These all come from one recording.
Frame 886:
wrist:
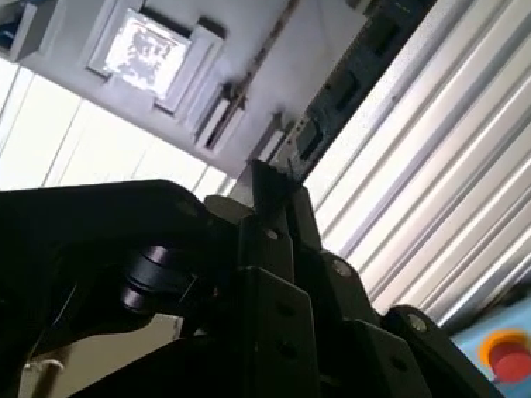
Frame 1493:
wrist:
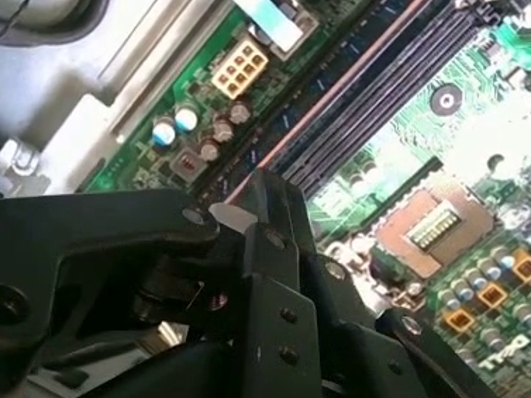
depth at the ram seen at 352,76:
0.170 m.
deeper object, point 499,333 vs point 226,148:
Point 499,333.
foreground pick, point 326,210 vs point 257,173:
Point 257,173.
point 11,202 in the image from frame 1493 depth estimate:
0.085 m.
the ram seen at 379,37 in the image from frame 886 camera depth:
0.140 m.
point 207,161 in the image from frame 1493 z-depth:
0.204 m.
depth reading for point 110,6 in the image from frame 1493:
0.199 m.
